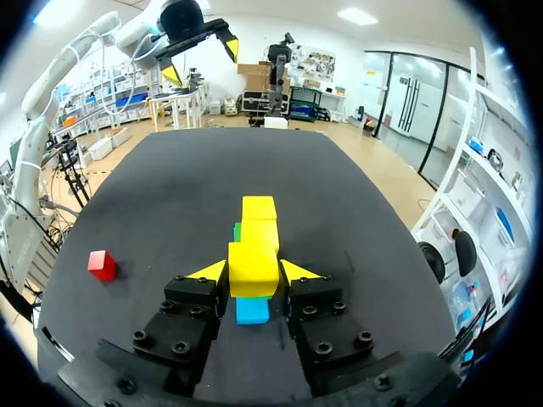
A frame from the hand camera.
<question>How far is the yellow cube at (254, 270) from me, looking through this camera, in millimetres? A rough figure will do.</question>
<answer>Roughly 99 millimeters.</answer>
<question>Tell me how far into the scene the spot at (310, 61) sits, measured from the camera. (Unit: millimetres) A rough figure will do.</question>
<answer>It's 3144 millimeters away.</answer>
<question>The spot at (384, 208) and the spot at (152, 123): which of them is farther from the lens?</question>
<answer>The spot at (152, 123) is the farther one.</answer>
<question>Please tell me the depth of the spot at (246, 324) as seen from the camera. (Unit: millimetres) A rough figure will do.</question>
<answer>153 millimeters from the camera.</answer>
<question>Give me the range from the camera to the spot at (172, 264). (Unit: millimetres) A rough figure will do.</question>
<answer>The depth is 200 millimeters.</answer>
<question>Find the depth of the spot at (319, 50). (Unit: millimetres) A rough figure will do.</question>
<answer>Its depth is about 2943 millimeters.</answer>
